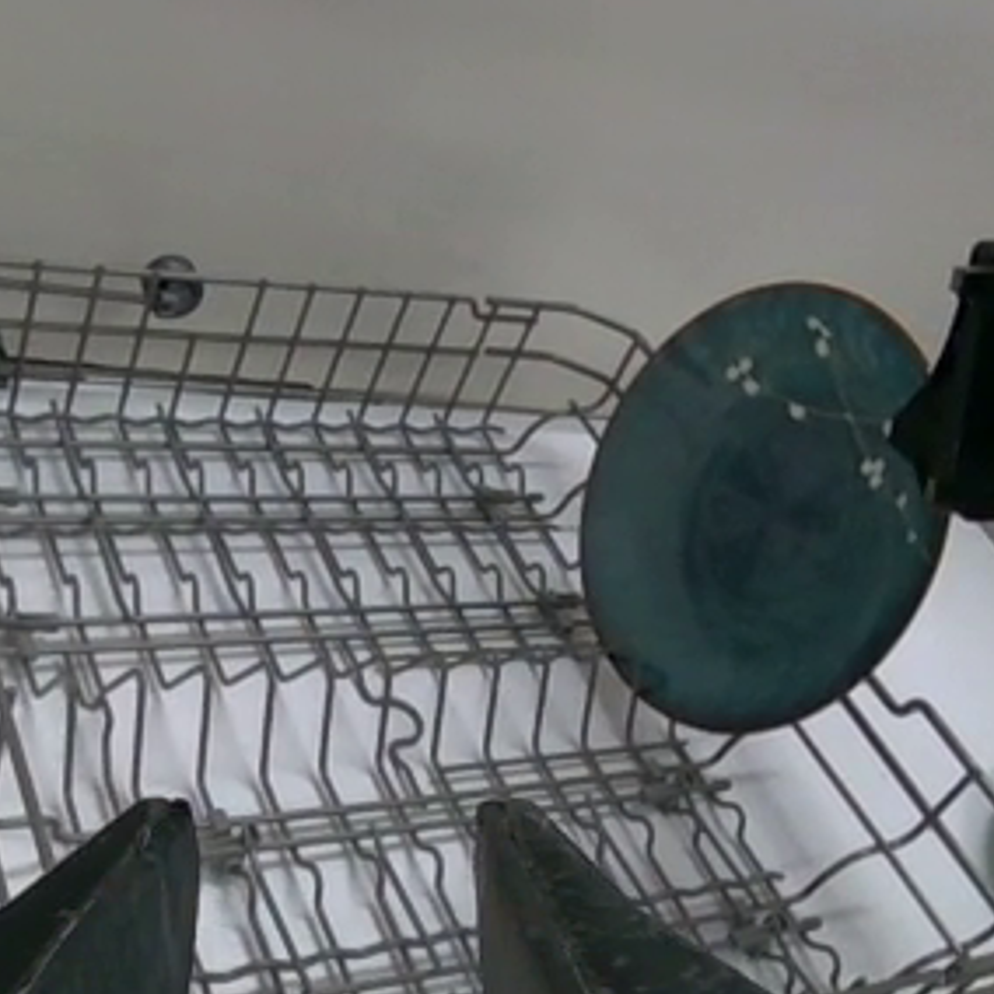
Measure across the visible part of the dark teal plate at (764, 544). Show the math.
Real span ≈ 20.2 cm
Edge pixels: (763, 288), (763, 729)
Span in the image = 729 - 288 = 441 px
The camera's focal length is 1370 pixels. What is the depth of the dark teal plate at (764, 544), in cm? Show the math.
Distance = focal length * real span / span in the image = 1370 * 20.2 / 441 = 62.8 cm
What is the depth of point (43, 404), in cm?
71.1
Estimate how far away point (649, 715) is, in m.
0.71
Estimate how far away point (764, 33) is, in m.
0.75
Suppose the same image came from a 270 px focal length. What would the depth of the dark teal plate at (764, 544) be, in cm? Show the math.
Distance = focal length * real span / span in the image = 270 * 20.2 / 441 = 12.4 cm
